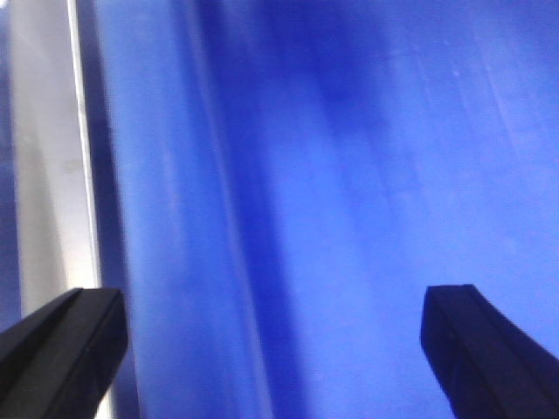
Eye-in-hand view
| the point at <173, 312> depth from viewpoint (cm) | 14.0 |
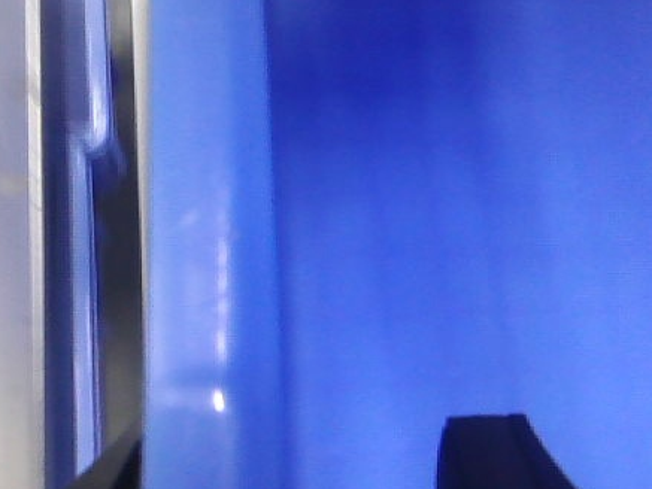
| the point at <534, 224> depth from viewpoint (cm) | 27.2 |
